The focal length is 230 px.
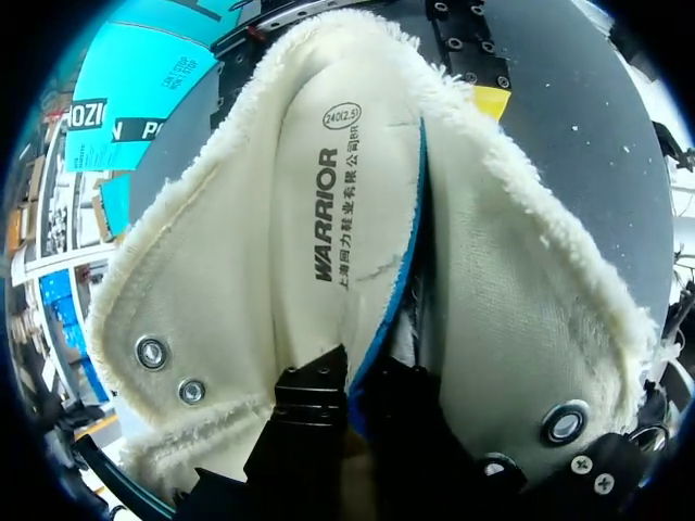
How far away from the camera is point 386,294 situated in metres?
0.080

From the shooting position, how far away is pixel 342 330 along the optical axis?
9.7 centimetres

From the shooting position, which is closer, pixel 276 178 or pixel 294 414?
pixel 294 414

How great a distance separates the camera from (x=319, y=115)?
0.077 metres

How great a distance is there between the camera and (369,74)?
0.066 meters

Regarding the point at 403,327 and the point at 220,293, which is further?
the point at 403,327

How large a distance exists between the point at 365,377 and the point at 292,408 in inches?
1.20

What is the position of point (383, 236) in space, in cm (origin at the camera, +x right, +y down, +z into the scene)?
(1.0, -1.1, 7.8)

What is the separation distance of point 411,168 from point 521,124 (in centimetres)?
6.6

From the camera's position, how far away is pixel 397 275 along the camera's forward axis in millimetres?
77

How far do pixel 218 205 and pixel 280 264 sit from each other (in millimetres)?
40

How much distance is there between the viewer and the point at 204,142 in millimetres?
133

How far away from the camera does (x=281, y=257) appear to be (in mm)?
95

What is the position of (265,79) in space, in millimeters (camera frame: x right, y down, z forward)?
(-34, -73, 62)

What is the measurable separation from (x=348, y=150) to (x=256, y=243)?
0.050 metres

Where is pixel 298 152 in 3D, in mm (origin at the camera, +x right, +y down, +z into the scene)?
(-23, -47, 83)

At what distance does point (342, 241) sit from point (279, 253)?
0.029 metres

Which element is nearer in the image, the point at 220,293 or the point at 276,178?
the point at 220,293

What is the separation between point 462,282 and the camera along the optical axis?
0.057 metres

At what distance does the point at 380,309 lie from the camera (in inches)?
3.20

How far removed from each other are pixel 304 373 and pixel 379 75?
11.9cm
